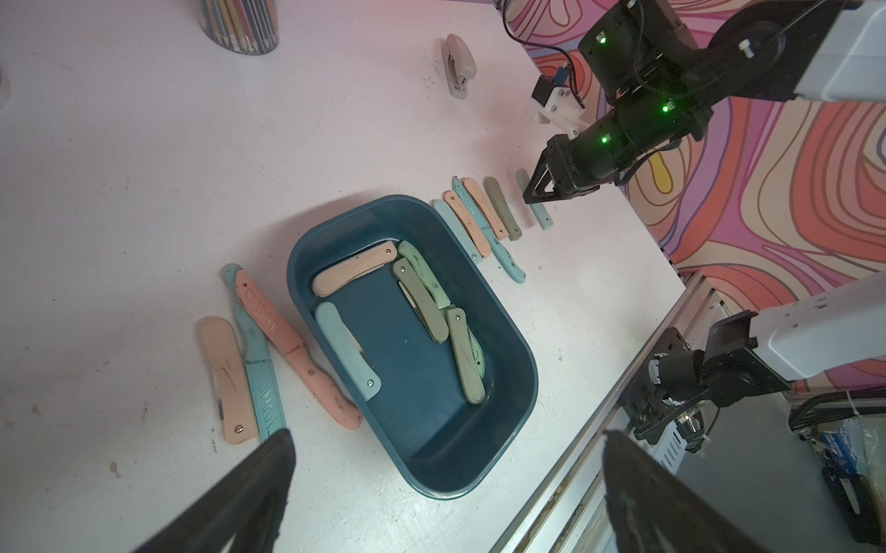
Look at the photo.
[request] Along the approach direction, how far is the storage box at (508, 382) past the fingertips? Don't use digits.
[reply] Eighteen centimetres
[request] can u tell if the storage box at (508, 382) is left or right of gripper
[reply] Right
